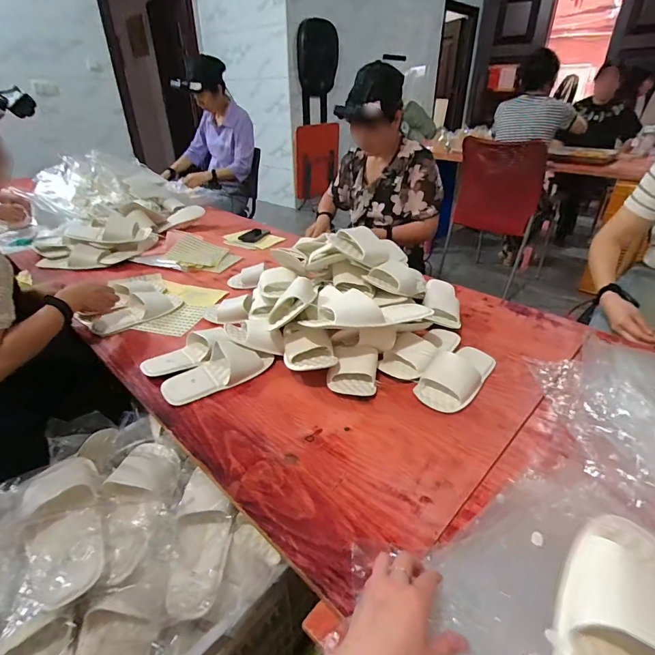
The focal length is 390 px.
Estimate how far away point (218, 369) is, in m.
0.74
